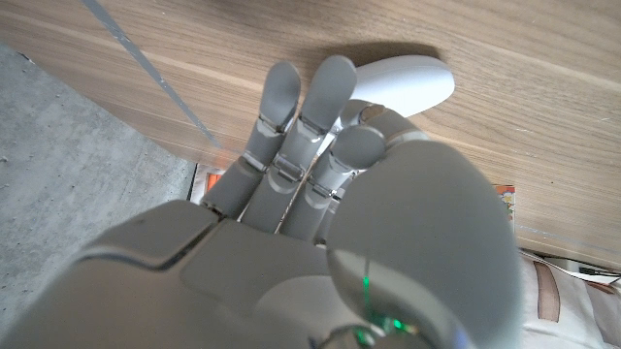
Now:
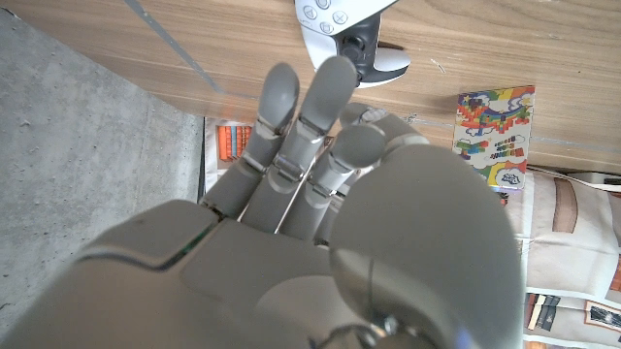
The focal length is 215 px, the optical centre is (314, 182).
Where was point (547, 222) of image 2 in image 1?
[532, 308]
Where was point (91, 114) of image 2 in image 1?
[79, 154]
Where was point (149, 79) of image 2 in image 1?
[150, 126]
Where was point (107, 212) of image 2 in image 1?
[65, 259]
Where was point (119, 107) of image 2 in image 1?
[112, 148]
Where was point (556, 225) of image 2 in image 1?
[541, 312]
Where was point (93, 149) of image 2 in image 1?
[70, 189]
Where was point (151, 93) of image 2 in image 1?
[148, 137]
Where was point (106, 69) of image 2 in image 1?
[108, 112]
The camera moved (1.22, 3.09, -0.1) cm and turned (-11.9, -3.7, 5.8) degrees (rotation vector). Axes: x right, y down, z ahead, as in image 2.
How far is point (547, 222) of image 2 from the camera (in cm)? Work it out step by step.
Same point in image 1: (532, 308)
Lens distortion: small, but non-square pixels can throw off triangulation
Estimated depth ≈ 65.7 cm
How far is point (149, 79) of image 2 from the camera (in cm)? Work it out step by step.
Same point in image 1: (150, 126)
Lens distortion: small, but non-square pixels can throw off triangulation
Estimated depth ≈ 46.5 cm
